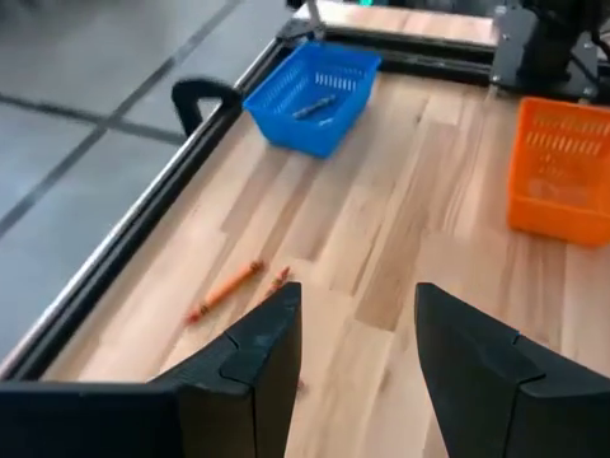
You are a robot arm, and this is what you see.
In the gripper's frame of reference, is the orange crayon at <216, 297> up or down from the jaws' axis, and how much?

down by 13.1 centimetres

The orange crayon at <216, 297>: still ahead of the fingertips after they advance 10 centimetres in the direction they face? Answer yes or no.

yes

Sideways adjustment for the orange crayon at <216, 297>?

left by 11.2 centimetres

